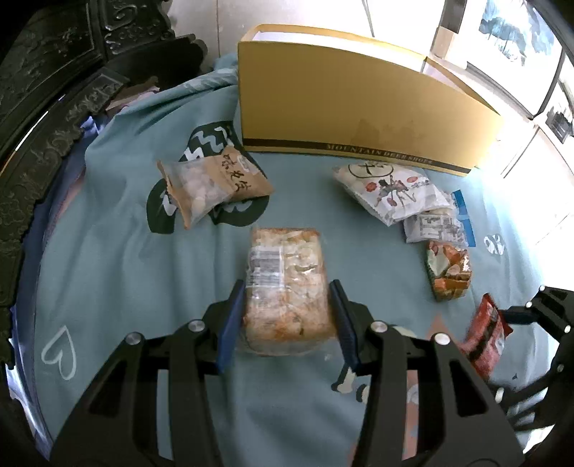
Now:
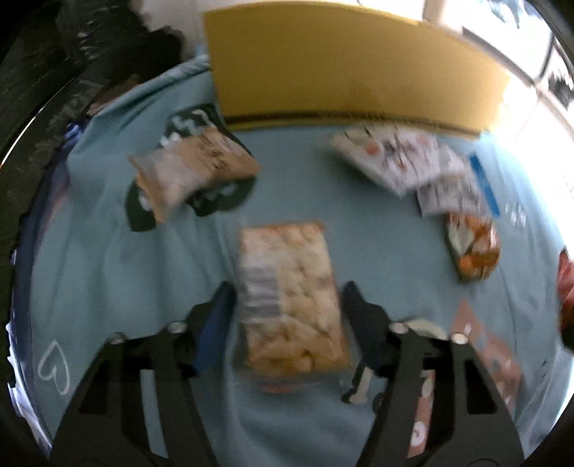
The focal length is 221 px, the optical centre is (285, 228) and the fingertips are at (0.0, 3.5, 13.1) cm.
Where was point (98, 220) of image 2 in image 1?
[118, 217]
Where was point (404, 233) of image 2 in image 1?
[390, 256]
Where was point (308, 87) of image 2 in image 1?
[321, 121]
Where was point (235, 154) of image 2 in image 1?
[253, 175]
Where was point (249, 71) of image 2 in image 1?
[272, 101]
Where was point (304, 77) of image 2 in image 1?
[319, 112]
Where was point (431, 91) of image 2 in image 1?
[428, 133]
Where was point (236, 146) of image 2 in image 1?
[253, 167]
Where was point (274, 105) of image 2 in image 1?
[290, 134]
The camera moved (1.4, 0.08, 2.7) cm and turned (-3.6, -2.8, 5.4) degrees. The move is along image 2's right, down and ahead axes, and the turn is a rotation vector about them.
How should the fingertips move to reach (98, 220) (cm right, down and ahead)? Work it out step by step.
In image 1: (118, 217)
Lens distortion: too large to triangulate
Depth by eye: about 13.6 cm
Right of the camera: about -15.8 cm
Down from the camera: about -0.6 cm
From the fingertips = (right, down, depth) - fingertips = (-15.8, -0.6, 13.6) - (0.0, 3.5, 13.1) = (-15.8, -4.1, 0.5) cm
Between the fingers? no
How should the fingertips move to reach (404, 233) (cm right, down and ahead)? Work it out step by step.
In image 1: (390, 256)
Lens distortion: too large to triangulate
Depth by eye: about 13.7 cm
Right of the camera: about 8.2 cm
Down from the camera: about 0.4 cm
From the fingertips = (right, down, depth) - fingertips = (8.2, 0.4, 13.7) - (0.0, 3.5, 13.1) = (8.2, -3.1, 0.6) cm
Between the fingers? no
